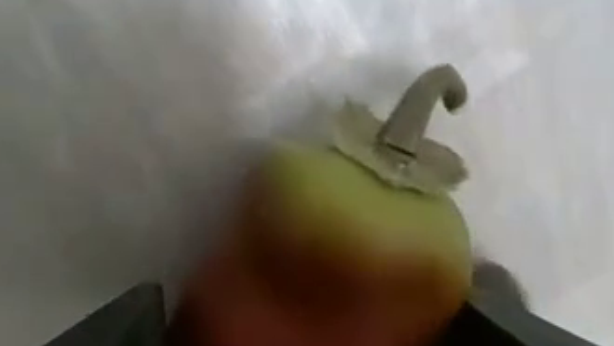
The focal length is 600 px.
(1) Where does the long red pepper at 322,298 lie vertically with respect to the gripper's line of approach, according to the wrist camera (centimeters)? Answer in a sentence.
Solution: According to the wrist camera, the long red pepper at 322,298 sits relative to the claw's center line at 1.3 cm up.
